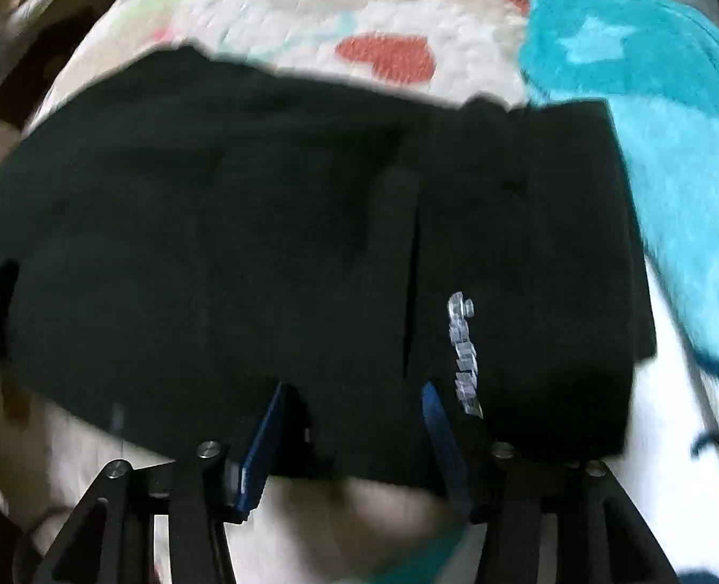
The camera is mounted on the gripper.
depth at the white lettering at pixel <463, 355>:
113 millimetres.
d(the white lettering at pixel <463, 355>, the pants at pixel <263, 232>):
94 millimetres.
the pants at pixel <263, 232> distance from viewpoint:
134 millimetres.
